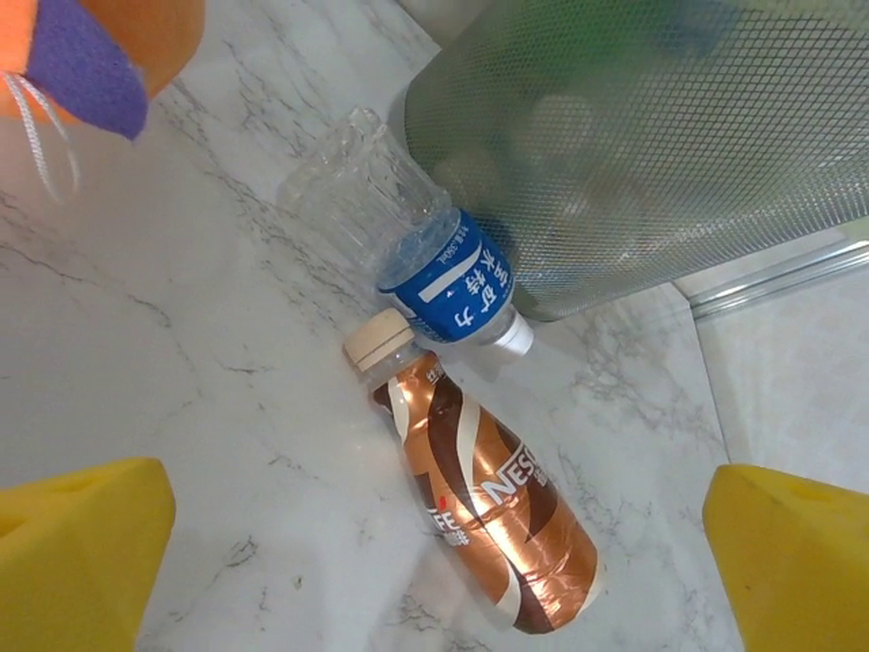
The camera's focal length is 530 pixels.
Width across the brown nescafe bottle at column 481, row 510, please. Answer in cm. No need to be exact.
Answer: 5
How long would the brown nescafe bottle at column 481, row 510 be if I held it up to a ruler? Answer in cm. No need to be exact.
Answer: 16
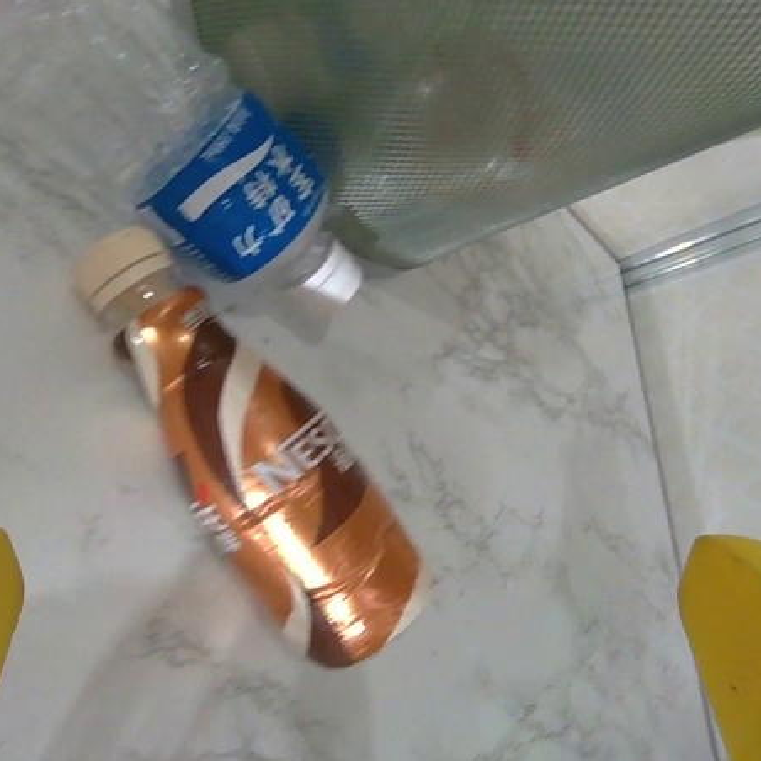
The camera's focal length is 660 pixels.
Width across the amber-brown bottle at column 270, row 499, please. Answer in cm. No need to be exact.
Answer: 5
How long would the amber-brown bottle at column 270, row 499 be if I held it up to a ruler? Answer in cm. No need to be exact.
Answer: 16
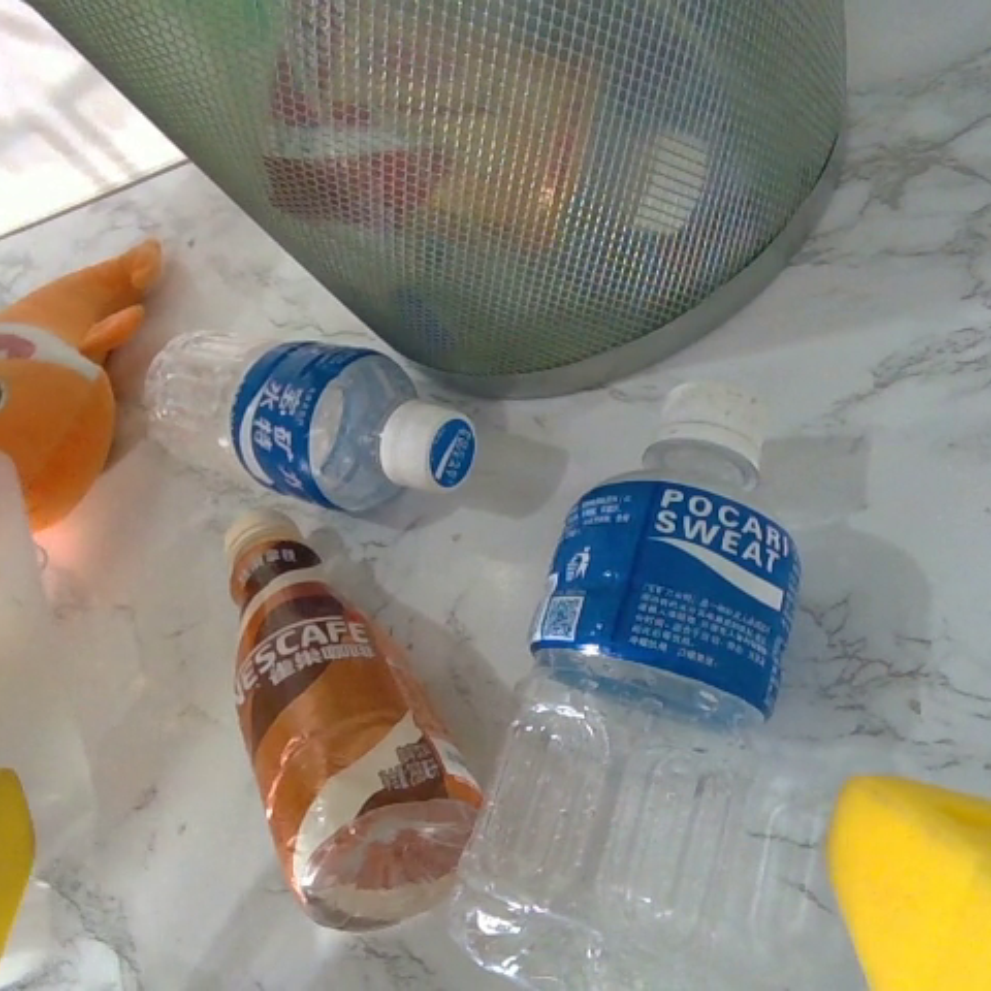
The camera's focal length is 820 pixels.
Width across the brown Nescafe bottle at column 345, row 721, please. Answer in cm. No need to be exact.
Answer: 5
